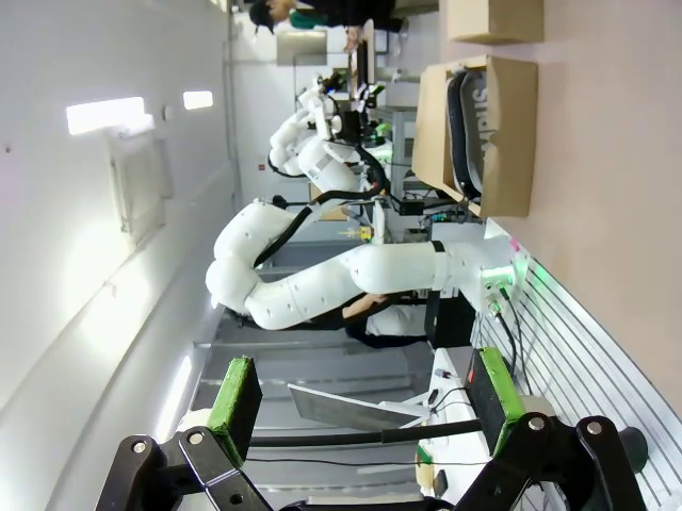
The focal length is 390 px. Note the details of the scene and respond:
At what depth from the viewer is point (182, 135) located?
3.556 metres

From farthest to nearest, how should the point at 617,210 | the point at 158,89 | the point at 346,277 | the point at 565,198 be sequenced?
the point at 158,89 → the point at 346,277 → the point at 565,198 → the point at 617,210

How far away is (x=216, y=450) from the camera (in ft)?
0.320

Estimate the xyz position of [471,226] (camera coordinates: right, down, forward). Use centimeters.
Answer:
(90.0, -26.0, 257.3)

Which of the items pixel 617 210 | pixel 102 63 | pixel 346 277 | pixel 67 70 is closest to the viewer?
pixel 617 210

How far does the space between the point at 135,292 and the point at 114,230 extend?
1.642 ft

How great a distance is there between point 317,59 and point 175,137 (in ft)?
9.262

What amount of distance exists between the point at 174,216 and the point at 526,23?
11.200 ft

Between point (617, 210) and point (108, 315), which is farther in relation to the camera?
point (108, 315)

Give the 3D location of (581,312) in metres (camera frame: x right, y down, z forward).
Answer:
(0.437, 0.089, 0.609)

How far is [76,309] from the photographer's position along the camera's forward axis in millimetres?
1886

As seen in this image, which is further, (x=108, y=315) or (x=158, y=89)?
(x=158, y=89)

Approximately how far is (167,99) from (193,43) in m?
1.105

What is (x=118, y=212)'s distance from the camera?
95.24 inches

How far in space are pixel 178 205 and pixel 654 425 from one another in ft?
12.199

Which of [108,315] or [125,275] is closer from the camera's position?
[108,315]

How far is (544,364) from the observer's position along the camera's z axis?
735 mm

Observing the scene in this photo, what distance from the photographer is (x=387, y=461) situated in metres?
2.735

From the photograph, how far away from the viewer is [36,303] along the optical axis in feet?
5.069

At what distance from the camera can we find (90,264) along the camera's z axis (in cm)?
206.1

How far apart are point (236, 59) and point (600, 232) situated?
584.0 centimetres

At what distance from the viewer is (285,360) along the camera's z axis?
156.06 inches

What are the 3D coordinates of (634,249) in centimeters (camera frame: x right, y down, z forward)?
(30.8, -1.5, 32.5)
